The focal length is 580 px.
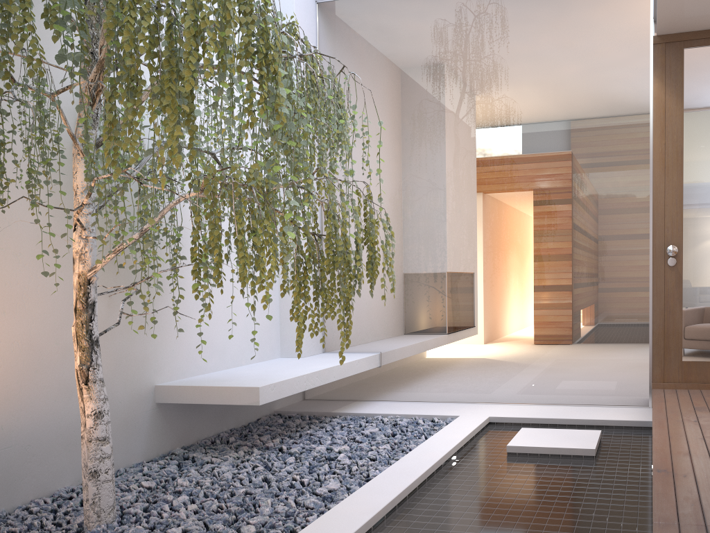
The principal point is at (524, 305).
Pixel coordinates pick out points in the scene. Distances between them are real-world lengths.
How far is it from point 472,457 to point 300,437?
1252 mm

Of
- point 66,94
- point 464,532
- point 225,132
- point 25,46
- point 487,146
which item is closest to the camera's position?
point 225,132

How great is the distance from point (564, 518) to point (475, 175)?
9.08 feet

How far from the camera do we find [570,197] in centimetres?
422

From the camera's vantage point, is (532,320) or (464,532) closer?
(464,532)

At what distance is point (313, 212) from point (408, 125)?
2.13 m

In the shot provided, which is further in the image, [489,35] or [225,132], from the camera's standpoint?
[489,35]

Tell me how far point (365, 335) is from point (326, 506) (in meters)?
2.24

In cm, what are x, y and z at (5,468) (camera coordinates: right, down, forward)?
(-225, 71, 257)

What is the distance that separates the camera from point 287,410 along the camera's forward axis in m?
4.38

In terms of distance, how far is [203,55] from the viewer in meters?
1.65

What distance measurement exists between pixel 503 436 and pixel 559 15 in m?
2.97

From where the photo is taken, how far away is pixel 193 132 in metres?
1.80

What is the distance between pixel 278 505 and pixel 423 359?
2.05m

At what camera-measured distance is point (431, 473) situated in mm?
2977

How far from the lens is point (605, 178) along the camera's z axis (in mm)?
4164

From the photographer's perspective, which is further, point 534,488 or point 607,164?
point 607,164

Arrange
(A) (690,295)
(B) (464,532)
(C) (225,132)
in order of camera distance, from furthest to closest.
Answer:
(A) (690,295) > (B) (464,532) > (C) (225,132)

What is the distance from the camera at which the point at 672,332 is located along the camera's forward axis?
410 centimetres

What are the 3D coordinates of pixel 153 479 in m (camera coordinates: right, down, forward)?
(-1.84, 0.88, 2.96)

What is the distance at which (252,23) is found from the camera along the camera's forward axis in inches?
69.1

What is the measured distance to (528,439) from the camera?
11.2ft

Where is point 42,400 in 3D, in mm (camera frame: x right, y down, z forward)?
(-2220, 440, 2726)
